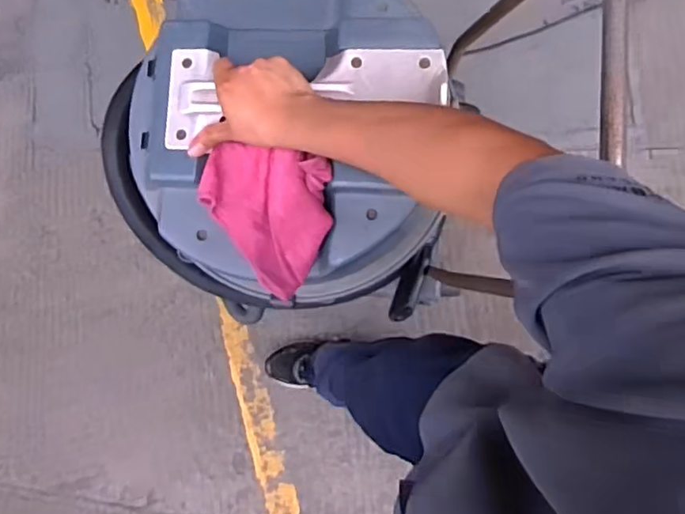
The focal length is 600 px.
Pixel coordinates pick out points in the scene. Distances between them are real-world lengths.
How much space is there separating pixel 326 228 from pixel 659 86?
105.4 cm

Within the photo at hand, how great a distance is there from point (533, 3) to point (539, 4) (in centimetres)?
1.5

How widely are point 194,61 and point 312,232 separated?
21.9cm

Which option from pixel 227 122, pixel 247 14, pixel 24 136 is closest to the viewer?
pixel 227 122

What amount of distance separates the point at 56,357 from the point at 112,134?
768 mm

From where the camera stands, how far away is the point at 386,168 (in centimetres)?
48.6

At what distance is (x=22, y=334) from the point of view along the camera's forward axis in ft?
4.657

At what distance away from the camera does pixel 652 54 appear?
1317mm

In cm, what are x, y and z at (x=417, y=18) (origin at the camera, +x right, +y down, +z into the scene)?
(7.7, -24.7, 60.1)

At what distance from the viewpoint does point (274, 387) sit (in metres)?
1.400

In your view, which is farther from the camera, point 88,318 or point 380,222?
point 88,318

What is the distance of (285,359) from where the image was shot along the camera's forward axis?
1365mm

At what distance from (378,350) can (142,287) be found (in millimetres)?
710

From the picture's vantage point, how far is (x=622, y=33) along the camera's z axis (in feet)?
1.757

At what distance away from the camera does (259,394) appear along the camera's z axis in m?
1.406

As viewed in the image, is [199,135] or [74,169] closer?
[199,135]

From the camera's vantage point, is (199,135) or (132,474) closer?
(199,135)

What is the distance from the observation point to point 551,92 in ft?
4.543

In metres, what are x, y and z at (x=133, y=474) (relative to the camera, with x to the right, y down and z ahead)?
(-0.493, 0.501, 1.435)

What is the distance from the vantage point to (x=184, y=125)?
0.606 meters

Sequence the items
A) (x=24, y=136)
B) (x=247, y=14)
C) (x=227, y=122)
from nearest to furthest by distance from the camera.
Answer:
(x=227, y=122), (x=247, y=14), (x=24, y=136)

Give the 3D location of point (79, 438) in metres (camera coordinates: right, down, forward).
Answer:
(-0.626, 0.425, 1.433)

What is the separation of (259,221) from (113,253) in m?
0.911
